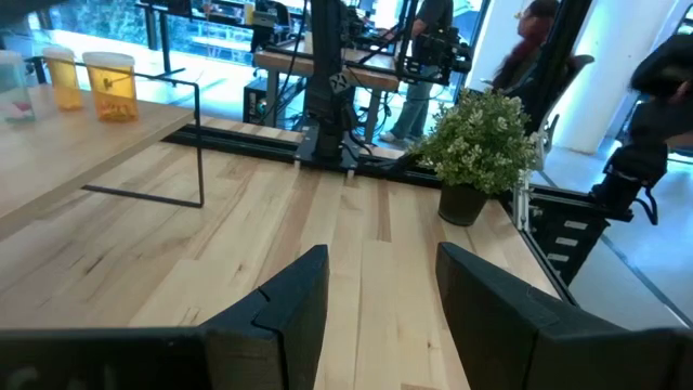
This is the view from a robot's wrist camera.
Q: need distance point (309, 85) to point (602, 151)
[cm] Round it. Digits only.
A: 452
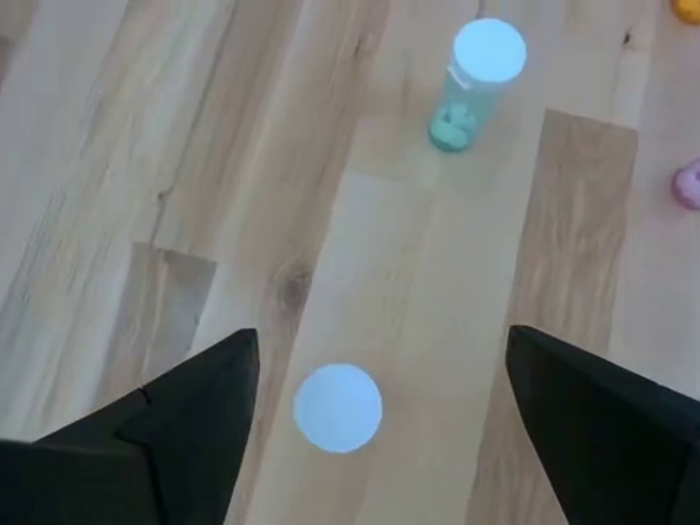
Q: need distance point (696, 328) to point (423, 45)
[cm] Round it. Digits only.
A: 18
